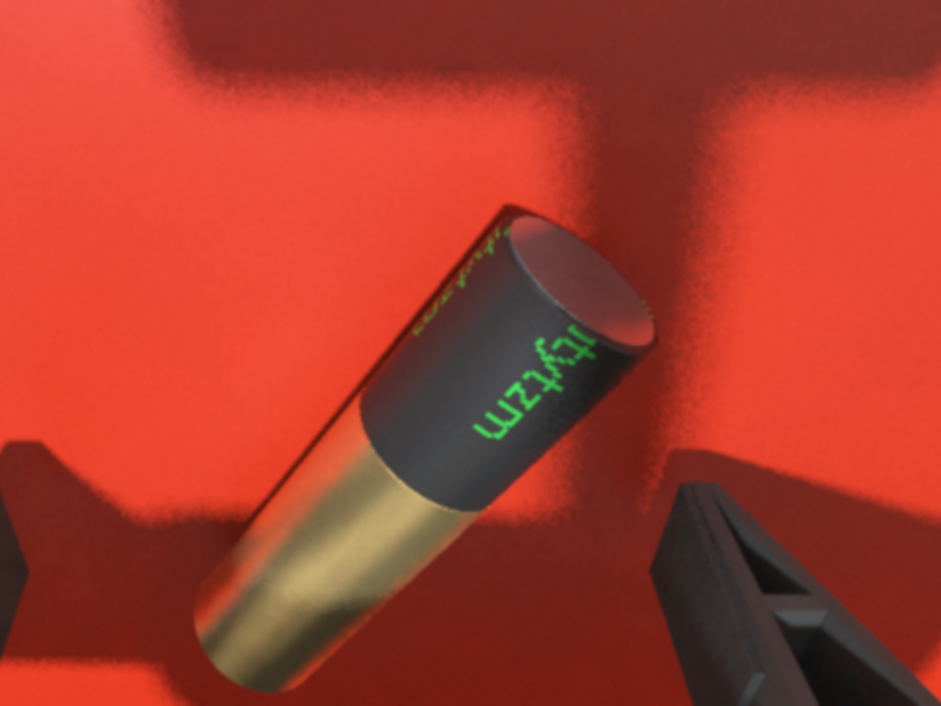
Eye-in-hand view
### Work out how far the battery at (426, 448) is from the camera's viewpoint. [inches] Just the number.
3.3

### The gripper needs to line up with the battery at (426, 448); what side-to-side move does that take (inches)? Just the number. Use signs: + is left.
-0.3

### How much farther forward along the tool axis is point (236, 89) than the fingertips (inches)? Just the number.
0.4

